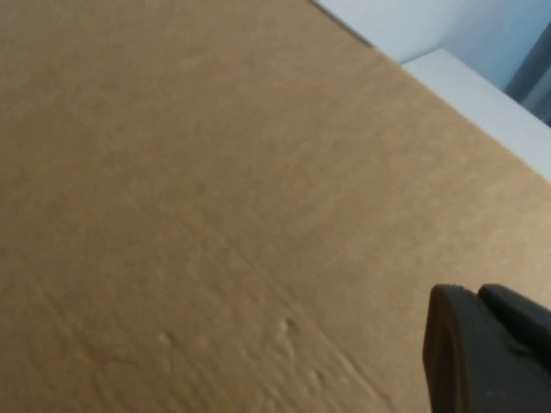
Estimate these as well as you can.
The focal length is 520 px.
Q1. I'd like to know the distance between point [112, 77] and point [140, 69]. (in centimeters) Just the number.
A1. 1.1

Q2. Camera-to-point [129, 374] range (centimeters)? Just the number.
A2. 12.4

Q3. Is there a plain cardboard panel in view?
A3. Yes

